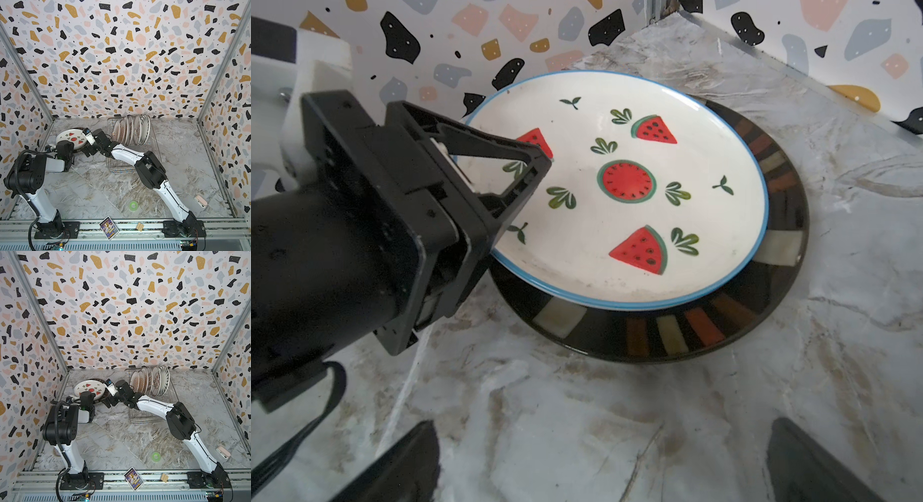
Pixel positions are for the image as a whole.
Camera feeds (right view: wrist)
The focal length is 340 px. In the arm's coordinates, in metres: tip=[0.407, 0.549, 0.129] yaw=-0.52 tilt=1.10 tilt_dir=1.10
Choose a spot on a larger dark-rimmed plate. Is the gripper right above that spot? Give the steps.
Larger dark-rimmed plate: pixel (776, 240)
Spot straight below the gripper: (619, 470)
Error right in the picture ≈ 0.104 m
Error up in the picture ≈ 0.114 m
Picture right, in the arm's axes = (cos(yaw), sin(yaw)) = (cos(-0.52), sin(-0.52)) = (0.868, -0.497)
Picture up, in the arm's axes = (-sin(yaw), cos(yaw)) = (0.497, 0.868)
Move = error right × picture right + error up × picture up = 0.104 × (0.868, -0.497) + 0.114 × (0.497, 0.868) = (0.147, 0.047) m
New position = tip + move = (0.407, 0.549) + (0.147, 0.047) = (0.554, 0.596) m
Length of the move = √(0.147² + 0.047²) = 0.154 m
Lined up (within 0.02 m)? 0.154 ≥ 0.02, so no
